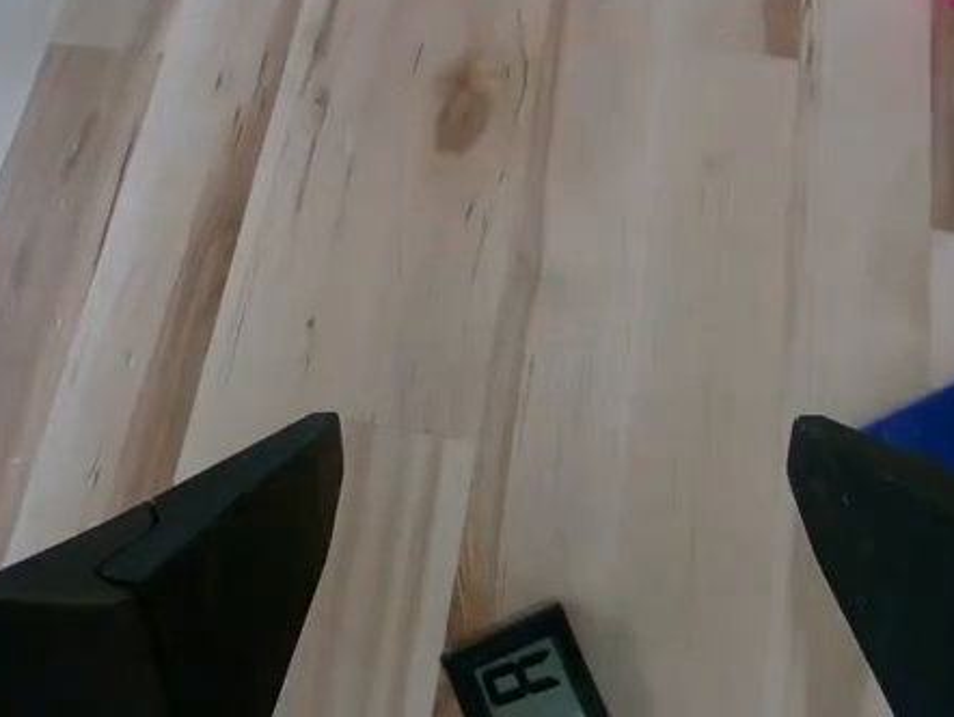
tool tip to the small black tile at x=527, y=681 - 10.1 centimetres
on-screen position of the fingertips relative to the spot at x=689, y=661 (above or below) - above
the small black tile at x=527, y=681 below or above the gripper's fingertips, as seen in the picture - below
